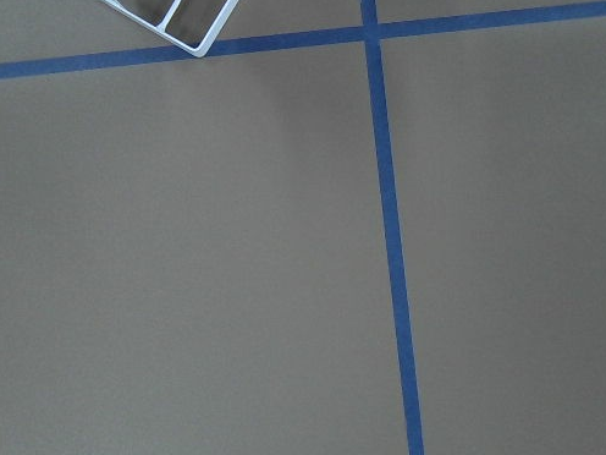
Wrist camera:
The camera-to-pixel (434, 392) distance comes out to 367 mm.
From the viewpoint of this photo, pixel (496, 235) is 363 mm away.
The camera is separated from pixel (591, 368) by 362 mm.
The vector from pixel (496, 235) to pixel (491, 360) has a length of 81 mm.
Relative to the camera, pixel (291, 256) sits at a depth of 369 mm.
